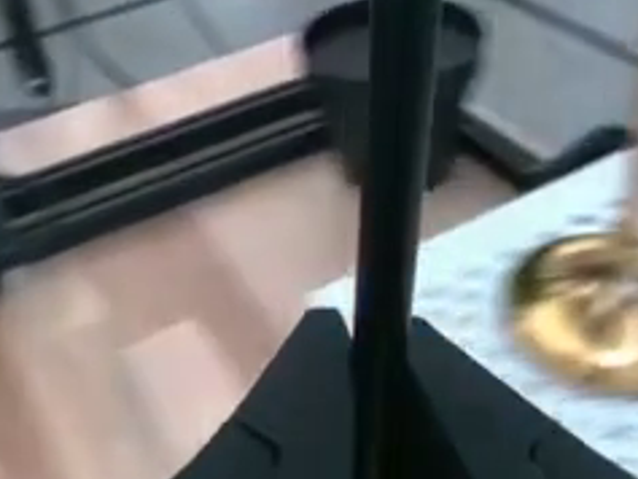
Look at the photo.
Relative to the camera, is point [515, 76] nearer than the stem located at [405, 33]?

No

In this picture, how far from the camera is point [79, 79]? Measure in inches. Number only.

97.2

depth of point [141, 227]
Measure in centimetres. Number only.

58.6

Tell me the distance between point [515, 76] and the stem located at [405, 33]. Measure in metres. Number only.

2.246

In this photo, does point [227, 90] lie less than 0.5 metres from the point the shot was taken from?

No

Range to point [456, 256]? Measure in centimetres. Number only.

30.0

